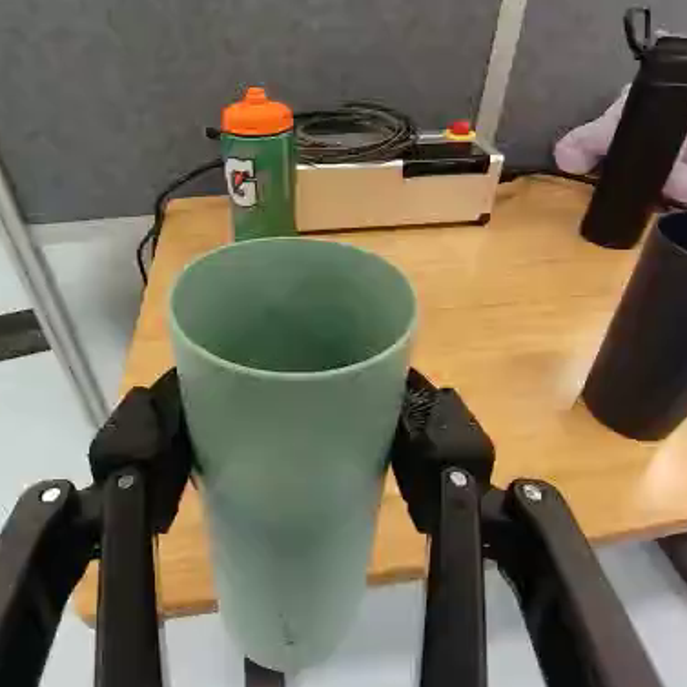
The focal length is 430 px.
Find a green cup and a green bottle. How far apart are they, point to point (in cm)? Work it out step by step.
Green cup: pixel (288, 327), depth ≈ 17.6 cm
Green bottle: pixel (256, 124), depth ≈ 41.7 cm
Gap in the image plane ≈ 17.7 cm
Depth gap = 41.7 - 17.6 = 24.1 cm
Straight-line distance = √(gap in the image plane² + depth gap²) = √(17.7² + 24.1²) = 29.9 cm
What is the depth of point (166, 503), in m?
0.13
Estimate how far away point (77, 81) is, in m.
0.66
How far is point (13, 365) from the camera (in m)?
1.40
